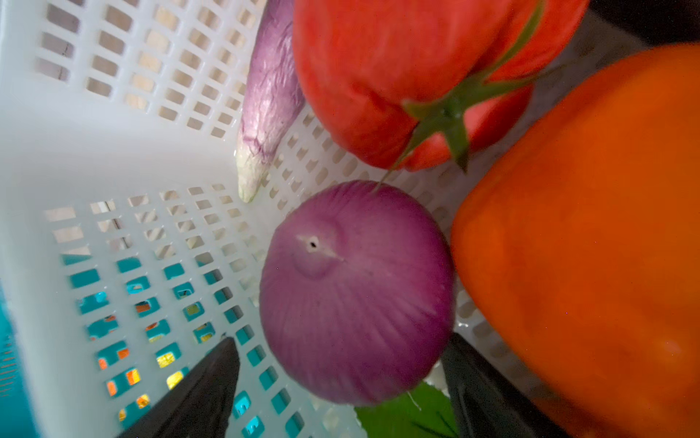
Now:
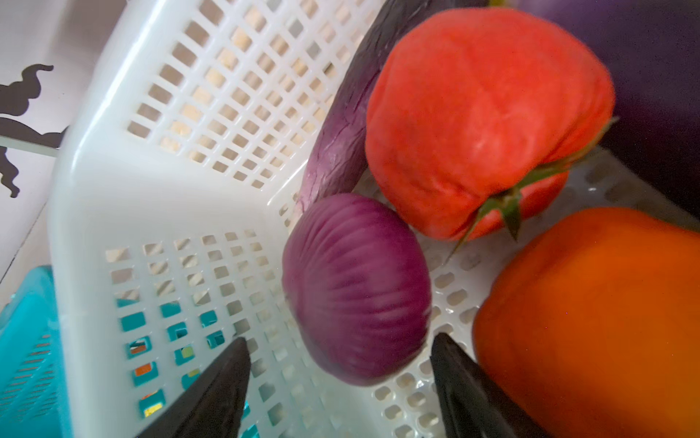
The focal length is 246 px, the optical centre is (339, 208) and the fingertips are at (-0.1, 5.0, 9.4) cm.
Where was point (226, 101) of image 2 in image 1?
[148, 24]
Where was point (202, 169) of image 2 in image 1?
[147, 117]
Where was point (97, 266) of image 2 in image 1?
[38, 232]
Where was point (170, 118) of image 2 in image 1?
[86, 51]
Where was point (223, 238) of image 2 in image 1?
[186, 193]
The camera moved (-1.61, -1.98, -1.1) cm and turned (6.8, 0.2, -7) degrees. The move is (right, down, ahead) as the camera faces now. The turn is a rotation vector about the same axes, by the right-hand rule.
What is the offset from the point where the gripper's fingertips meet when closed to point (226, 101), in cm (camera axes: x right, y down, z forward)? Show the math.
In image 1: (148, 24)
Lens distortion: small
With the camera's turn undone = (148, 24) rotated by (-6.8, -0.2, 7) degrees = (182, 46)
Parallax in y = 46 - 101 = -55 px
Pixels from centre = 46 - 208 = -162 px
Depth = (focal length * move down - pixels from centre * move ahead) / parallax = (246 * (-1.98) - (-162) * (-1.1)) / (-55) = (-487.08 - 178.2) / (-55) = -665.28 / (-55) = 12.1 cm
Right of the camera: about -5.6 cm
Down from the camera: about -4.9 cm
Offset = (right, down, depth) - fingertips = (-5.6, -4.9, 12.1) - (-0.1, 5.0, 9.4) = (-5.5, -9.9, 2.7) cm
Between the fingers? no
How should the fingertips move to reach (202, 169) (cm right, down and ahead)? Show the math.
In image 1: (147, 117)
Lens distortion: small
With the camera's turn undone = (147, 117) rotated by (-6.8, -0.2, 7) degrees = (164, 127)
Parallax in y = 127 - 169 = -42 px
Pixels from centre = 127 - 208 = -81 px
Depth = (focal length * move down - pixels from centre * move ahead) / parallax = (246 * (-1.98) - (-81) * (-1.1)) / (-42) = (-487.08 - 89.1) / (-42) = -576.18 / (-42) = 13.7 cm
Right of the camera: about -7.6 cm
Down from the camera: about -2.0 cm
Offset = (right, down, depth) - fingertips = (-7.6, -2.0, 13.7) - (-0.1, 5.0, 9.4) = (-7.5, -7.0, 4.3) cm
Between the fingers? no
